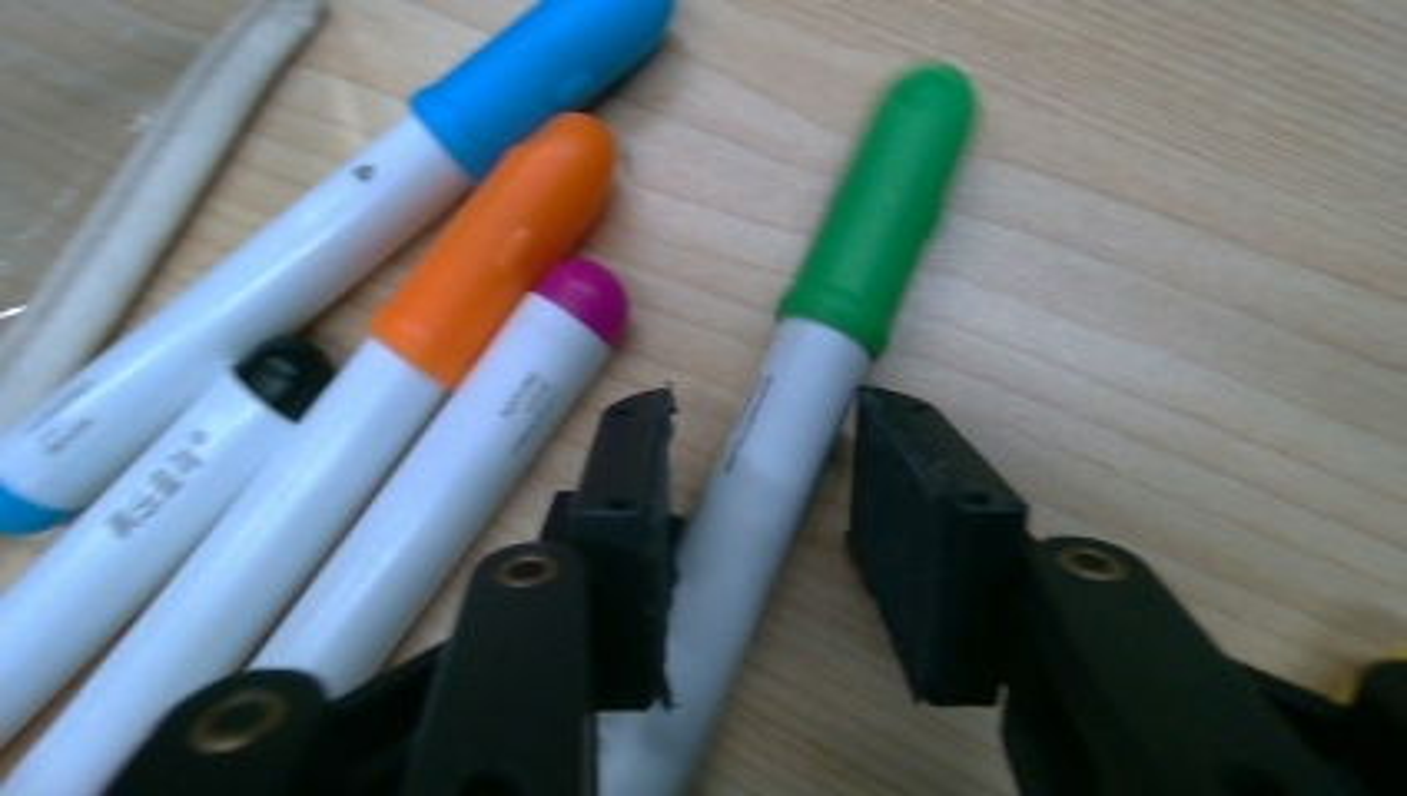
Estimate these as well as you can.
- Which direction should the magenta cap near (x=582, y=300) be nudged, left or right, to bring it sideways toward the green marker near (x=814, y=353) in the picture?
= right
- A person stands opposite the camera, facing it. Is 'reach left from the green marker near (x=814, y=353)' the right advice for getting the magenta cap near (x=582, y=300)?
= no
